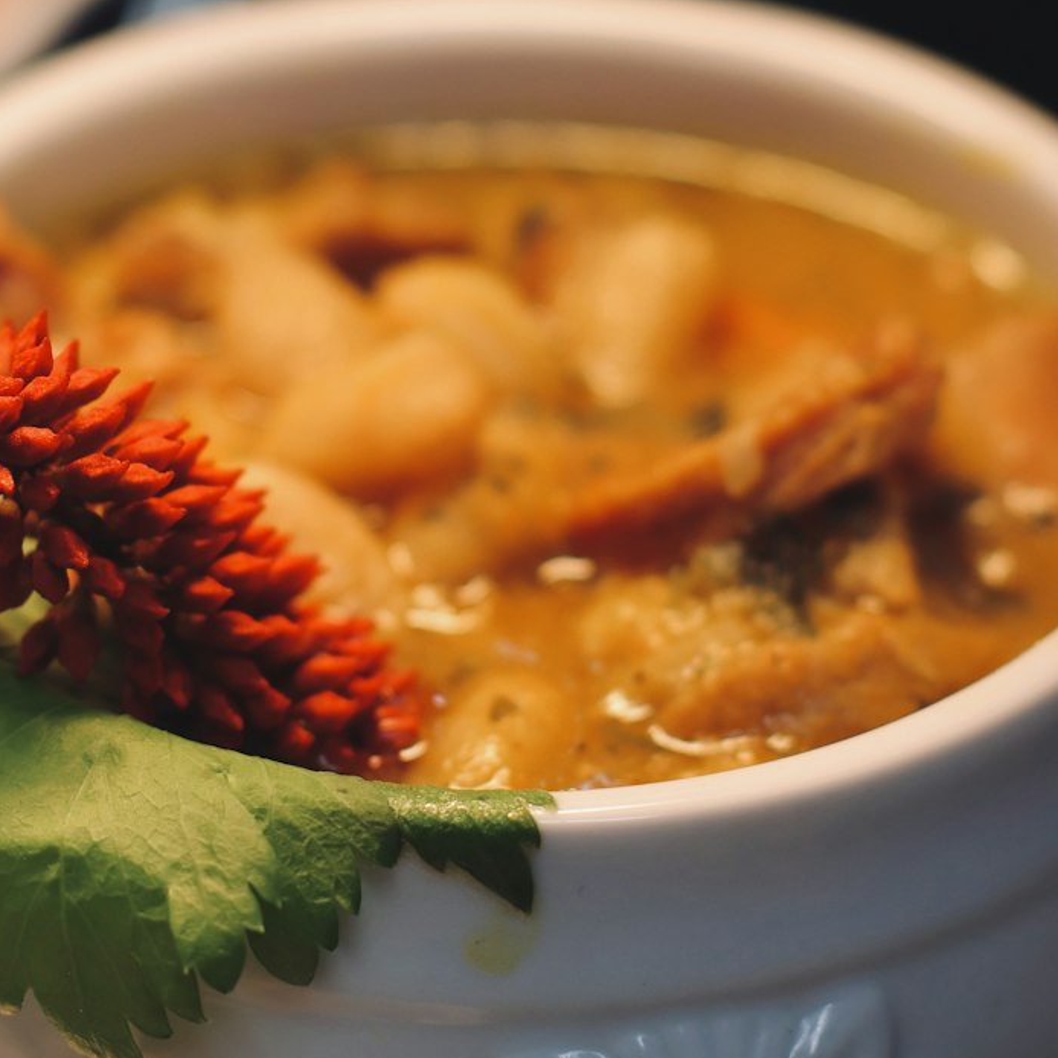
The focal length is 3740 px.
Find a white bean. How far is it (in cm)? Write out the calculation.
Position in the image: (381, 416)
Endpoints: (261, 447), (490, 389)
Size in pixels = sqrt((490 - 261)**2 + (447 - 389)**2) = 236 px
Real size ~ 1.9 cm
Depth = focal length * real size / size in pixels = 3740 * 1.9 / 236 = 30.1 cm
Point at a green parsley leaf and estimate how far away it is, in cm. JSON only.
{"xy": [86, 827], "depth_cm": 25.7}
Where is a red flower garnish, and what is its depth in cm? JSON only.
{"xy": [105, 538], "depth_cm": 26.2}
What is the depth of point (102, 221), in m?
0.34
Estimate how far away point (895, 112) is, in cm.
33.4
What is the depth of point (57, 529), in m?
0.26
